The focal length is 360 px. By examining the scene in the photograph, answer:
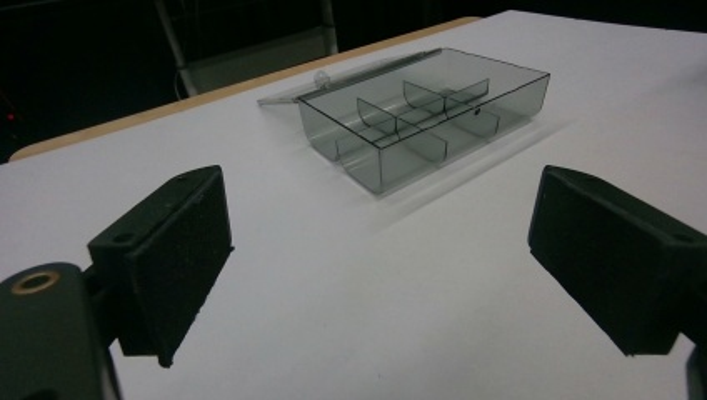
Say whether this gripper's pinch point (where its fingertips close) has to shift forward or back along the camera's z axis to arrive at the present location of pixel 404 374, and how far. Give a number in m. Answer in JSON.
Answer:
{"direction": "forward", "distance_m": 0.053}

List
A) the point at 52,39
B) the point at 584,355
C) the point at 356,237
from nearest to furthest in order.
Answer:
the point at 584,355
the point at 356,237
the point at 52,39

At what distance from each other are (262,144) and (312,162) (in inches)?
2.80

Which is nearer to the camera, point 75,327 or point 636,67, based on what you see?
point 75,327

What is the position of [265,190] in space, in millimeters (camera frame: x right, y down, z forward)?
(-72, -8, 296)

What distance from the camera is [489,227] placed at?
9.22 inches

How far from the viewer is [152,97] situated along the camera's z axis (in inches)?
66.89

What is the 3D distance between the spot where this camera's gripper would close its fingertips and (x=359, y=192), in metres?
0.169

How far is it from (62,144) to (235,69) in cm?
140.4

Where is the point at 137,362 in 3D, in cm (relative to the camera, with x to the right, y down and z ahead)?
(-11.0, 8.3, 18.3)

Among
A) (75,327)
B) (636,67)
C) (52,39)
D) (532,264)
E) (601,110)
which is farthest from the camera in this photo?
(52,39)

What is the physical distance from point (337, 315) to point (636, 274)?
0.147 metres

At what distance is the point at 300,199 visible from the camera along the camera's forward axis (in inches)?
11.06

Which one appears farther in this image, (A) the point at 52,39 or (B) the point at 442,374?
(A) the point at 52,39

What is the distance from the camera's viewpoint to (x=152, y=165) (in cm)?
35.3

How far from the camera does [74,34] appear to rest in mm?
1473

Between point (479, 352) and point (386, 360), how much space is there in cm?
4.4

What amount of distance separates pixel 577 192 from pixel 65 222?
0.356 m

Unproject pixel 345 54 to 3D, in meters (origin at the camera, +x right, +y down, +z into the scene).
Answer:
(-0.013, -0.255, 0.629)

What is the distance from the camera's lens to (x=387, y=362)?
170 millimetres

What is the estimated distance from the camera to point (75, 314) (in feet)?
0.172

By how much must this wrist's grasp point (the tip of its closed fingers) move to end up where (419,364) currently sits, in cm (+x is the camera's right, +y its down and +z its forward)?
(2.1, 7.4, 5.6)

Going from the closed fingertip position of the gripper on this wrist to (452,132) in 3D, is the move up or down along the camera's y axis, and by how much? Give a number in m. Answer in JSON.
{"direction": "up", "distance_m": 0.053}

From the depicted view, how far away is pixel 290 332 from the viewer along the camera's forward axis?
18.8 centimetres

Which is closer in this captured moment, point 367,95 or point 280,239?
point 280,239

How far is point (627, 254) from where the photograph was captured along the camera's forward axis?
2.81 inches
